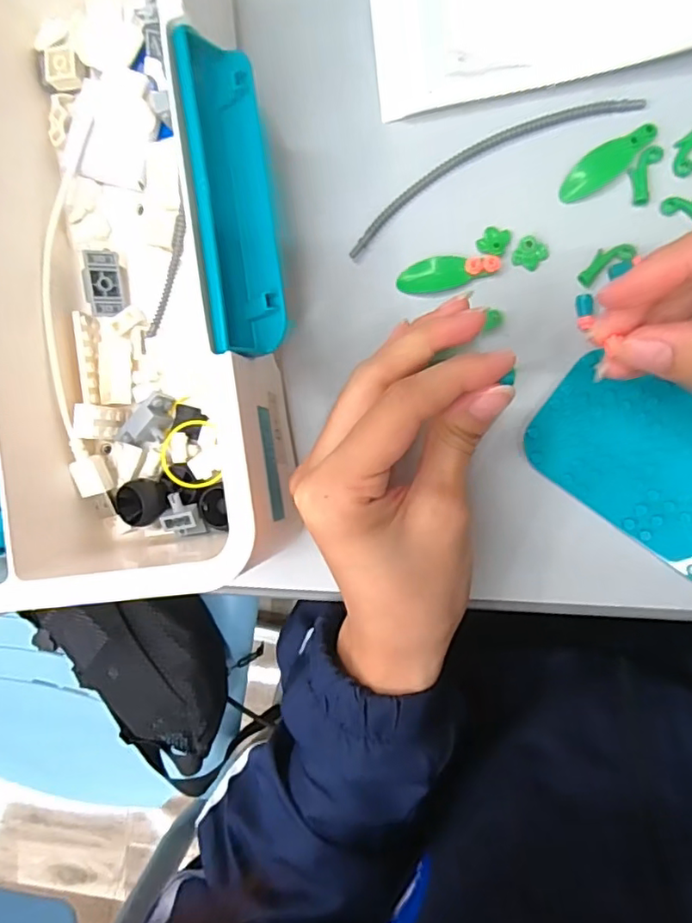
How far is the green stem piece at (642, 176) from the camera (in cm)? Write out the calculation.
Edge pixels: (653, 145), (633, 206)
Actual size ≈ 2.8 cm
Size in pixels = √((653 - 633)² + (206 - 145)²) = 64 px
Focal length ≈ 570 px
Distance from the camera = focal length · actual size / size in pixels = 570 · 2.8 / 64 = 24.9 cm
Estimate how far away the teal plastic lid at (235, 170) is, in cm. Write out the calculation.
Edge pixels: (207, 39), (252, 358)
Actual size ≈ 12.7 cm
Size in pixels = √((252 - 207)² + (358 - 39)²) = 322 px
Distance from the camera = focal length · actual size / size in pixels = 570 · 12.7 / 322 = 22.5 cm
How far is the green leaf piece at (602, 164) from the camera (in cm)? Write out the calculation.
Edge pixels: (558, 195), (657, 130)
Actual size ≈ 5.3 cm
Size in pixels = √((657 - 558)² + (195 - 130)²) = 118 px
Distance from the camera = focal length · actual size / size in pixels = 570 · 5.3 / 118 = 25.6 cm
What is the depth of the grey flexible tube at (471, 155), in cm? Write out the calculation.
Edge pixels: (350, 252), (642, 99)
Actual size ≈ 15.5 cm
Size in pixels = √((642 - 350)² + (252 - 99)²) = 330 px
Distance from the camera = focal length · actual size / size in pixels = 570 · 15.5 / 330 = 26.8 cm
